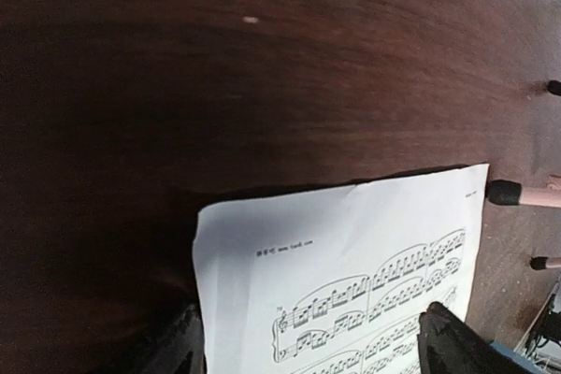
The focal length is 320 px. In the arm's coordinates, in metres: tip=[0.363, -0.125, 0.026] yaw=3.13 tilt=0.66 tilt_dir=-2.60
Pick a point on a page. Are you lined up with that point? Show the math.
Page: pixel (354, 243)
Spot straight below the gripper: (277, 294)
Error right in the picture ≈ 0.039 m
Error up in the picture ≈ 0.012 m
Picture right, in the arm's axes = (cos(yaw), sin(yaw)) = (cos(3.13), sin(3.13)) = (-1.000, 0.012)
Picture up, in the arm's axes = (-sin(yaw), cos(yaw)) = (-0.012, -1.000)
Move = error right × picture right + error up × picture up = 0.039 × (-1.000, 0.012) + 0.012 × (-0.012, -1.000) = (-0.039, -0.012) m
Target = tip + move = (0.363, -0.125) + (-0.039, -0.012) = (0.324, -0.137) m
Distance to move = √((-0.039)² + (-0.012)²) = 0.041 m
Lined up (within 0.02 m)? 0.041 ≥ 0.02, so no
